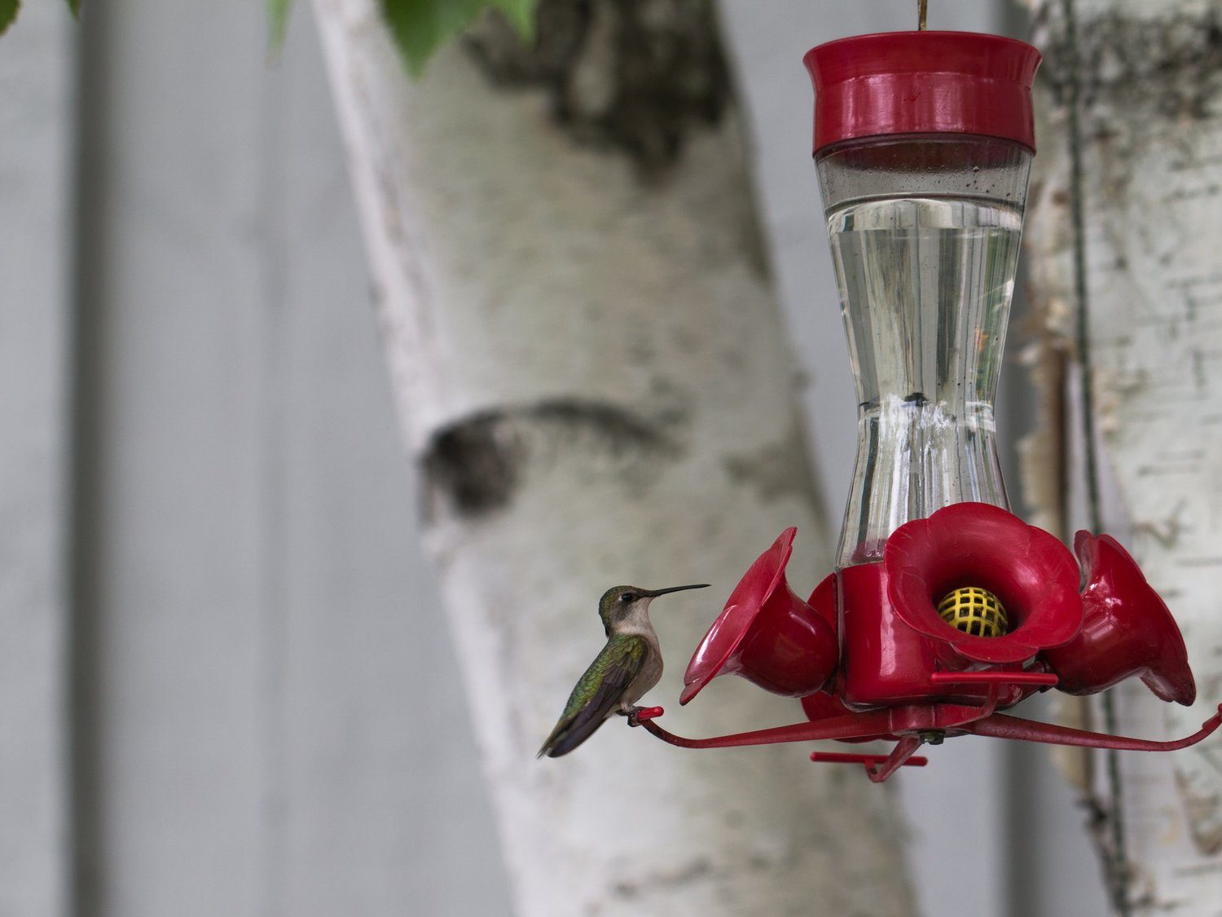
The red flower-shaped port near (989, 569) less wide than 14 centimetres?
A. No B. Yes
B
How far is the red flower-shaped port near (989, 569) located from the hummingbird near (613, 667)?
A. 12.5 centimetres B. 18.4 centimetres
A
Whats the length of the red feeder lid near (923, 85)
A. 6.5 centimetres B. 3.0 centimetres
A
